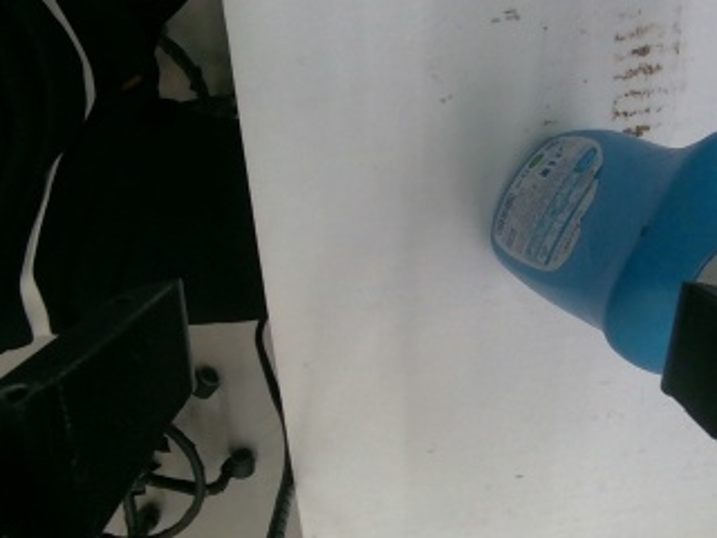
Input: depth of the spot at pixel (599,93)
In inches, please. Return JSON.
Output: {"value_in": 11.1}
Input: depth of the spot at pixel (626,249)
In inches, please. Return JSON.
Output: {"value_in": 6.8}
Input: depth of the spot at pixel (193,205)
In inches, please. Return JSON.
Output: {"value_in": 16.0}
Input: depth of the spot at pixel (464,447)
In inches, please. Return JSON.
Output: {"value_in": 13.6}
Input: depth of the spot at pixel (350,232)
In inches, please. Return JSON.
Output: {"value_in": 12.0}
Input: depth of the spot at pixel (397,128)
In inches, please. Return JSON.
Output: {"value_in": 11.4}
